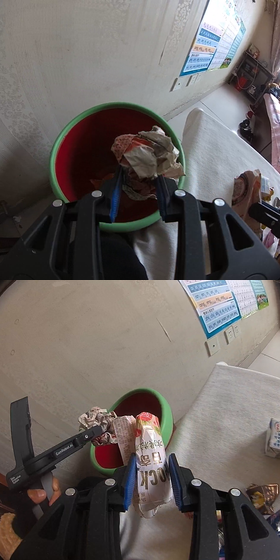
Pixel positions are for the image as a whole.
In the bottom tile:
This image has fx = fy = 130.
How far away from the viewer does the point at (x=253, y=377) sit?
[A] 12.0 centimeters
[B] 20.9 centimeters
B
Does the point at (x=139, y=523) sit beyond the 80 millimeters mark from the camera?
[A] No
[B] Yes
B
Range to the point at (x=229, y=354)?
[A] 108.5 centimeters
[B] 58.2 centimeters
B
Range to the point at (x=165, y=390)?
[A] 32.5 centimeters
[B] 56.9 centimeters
B
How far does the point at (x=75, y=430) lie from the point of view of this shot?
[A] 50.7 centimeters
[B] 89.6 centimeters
A
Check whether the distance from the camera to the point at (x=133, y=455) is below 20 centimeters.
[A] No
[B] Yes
B
